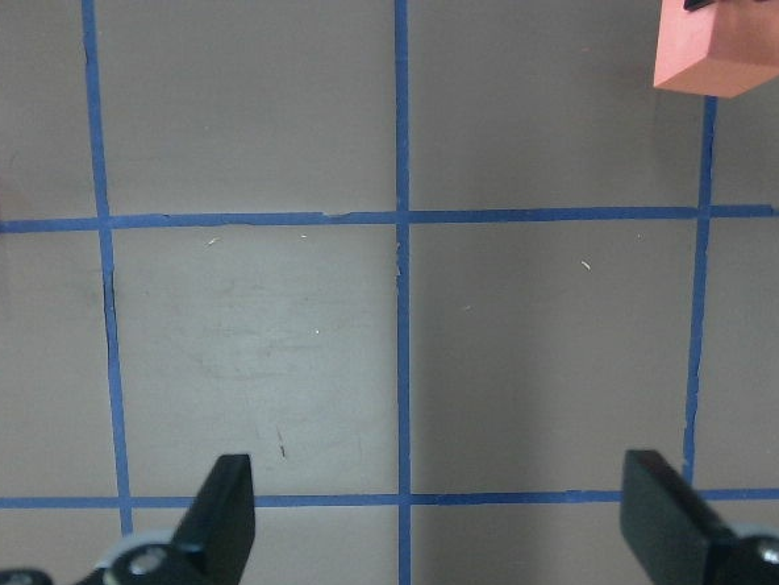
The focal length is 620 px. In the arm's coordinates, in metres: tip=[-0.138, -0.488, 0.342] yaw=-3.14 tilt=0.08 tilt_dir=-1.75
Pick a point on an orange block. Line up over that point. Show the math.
Orange block: at (728, 46)
Spot straight below the gripper: (410, 309)
Error right in the picture ≈ 0.175 m
Error up in the picture ≈ 0.160 m
Picture right, in the arm's axes = (cos(yaw), sin(yaw)) = (cos(-3.14), sin(-3.14)) = (-1.000, -0.002)
Picture up, in the arm's axes = (-sin(yaw), cos(yaw)) = (0.002, -1.000)
Move = error right · picture right + error up · picture up = 0.175 · (-1.000, -0.002) + 0.160 · (0.002, -1.000) = (-0.175, -0.160) m
Target = tip + move = (-0.138, -0.488) + (-0.175, -0.160) = (-0.313, -0.648) m
Distance to move = √((-0.175)² + (-0.160)²) = 0.237 m
Lined up to begin with (within 0.02 m)? 0.237 ≥ 0.02, so no
